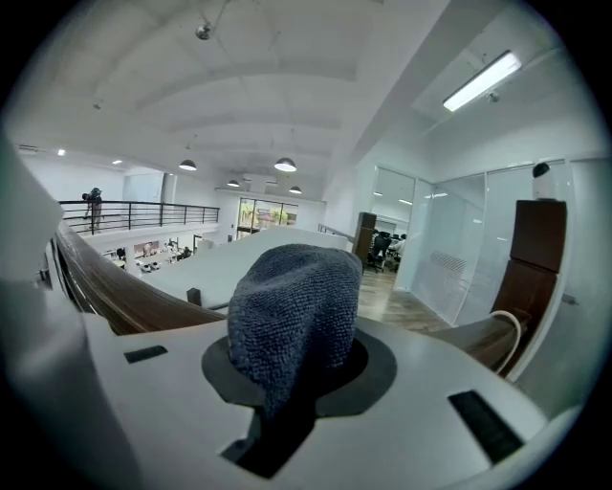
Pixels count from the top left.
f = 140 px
| the point at [389, 128] depth (from camera) | 1.2 metres |
| the point at [411, 167] depth (from camera) | 2.2 metres |
| the point at [193, 189] depth (from camera) | 5.8 metres |
